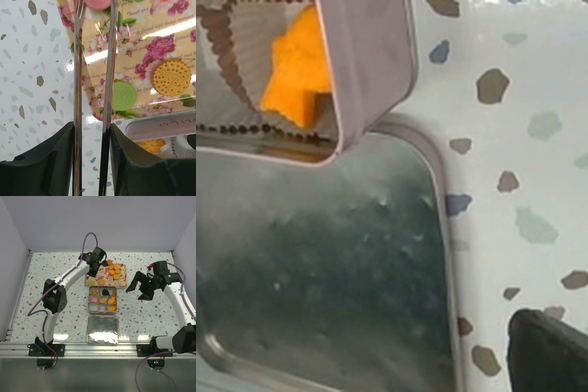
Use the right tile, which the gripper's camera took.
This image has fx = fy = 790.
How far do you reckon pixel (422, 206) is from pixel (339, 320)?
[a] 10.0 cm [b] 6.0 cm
[a] 10.0 cm
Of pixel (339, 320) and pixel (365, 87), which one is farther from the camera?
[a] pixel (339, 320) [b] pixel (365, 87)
[a] pixel (339, 320)
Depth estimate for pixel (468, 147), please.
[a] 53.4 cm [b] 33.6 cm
[b] 33.6 cm
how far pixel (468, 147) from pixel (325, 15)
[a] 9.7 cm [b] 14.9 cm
[a] 9.7 cm
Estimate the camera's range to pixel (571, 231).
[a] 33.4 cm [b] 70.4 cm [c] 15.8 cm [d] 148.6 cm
[a] 33.4 cm
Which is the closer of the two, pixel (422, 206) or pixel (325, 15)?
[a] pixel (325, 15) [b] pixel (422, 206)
[a] pixel (325, 15)
